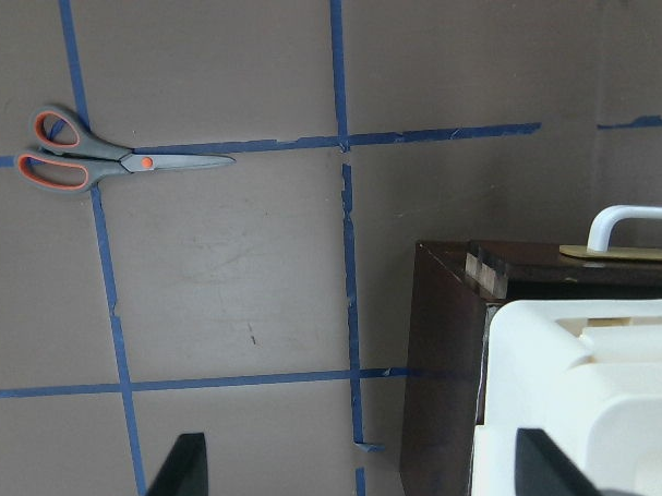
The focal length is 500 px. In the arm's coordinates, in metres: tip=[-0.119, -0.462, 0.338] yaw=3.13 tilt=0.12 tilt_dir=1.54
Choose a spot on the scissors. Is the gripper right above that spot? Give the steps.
Scissors: pixel (88, 158)
Going straight down, the gripper lands at: (331, 244)
Offset right in the image ≈ -0.227 m
Offset up in the image ≈ 0.085 m
Image right, in the arm's axes = (cos(yaw), sin(yaw)) = (cos(3.13), sin(3.13)) = (-1.000, 0.012)
Image up, in the arm's axes = (-sin(yaw), cos(yaw)) = (-0.012, -1.000)
Move = offset right × image right + offset up × image up = -0.227 × (-1.000, 0.012) + 0.085 × (-0.012, -1.000) = (0.226, -0.088) m
Target = tip + move = (-0.119, -0.462) + (0.226, -0.088) = (0.107, -0.550) m
Length of the move = √(0.226² + (-0.088)²) = 0.243 m
Lined up (within 0.02 m)? 0.243 ≥ 0.02, so no
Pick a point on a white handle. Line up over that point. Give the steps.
White handle: pixel (612, 215)
Going straight down, the gripper lands at: (331, 244)
Offset right in the image ≈ 0.180 m
Offset up in the image ≈ 0.046 m
Image right, in the arm's axes = (cos(yaw), sin(yaw)) = (cos(3.13), sin(3.13)) = (-1.000, 0.012)
Image up, in the arm's axes = (-sin(yaw), cos(yaw)) = (-0.012, -1.000)
Move = offset right × image right + offset up × image up = 0.180 × (-1.000, 0.012) + 0.046 × (-0.012, -1.000) = (-0.181, -0.044) m
Target = tip + move = (-0.119, -0.462) + (-0.181, -0.044) = (-0.300, -0.506) m
Length of the move = √((-0.181)² + (-0.044)²) = 0.186 m
Lined up before moving (within 0.02 m)? 0.186 ≥ 0.02, so no
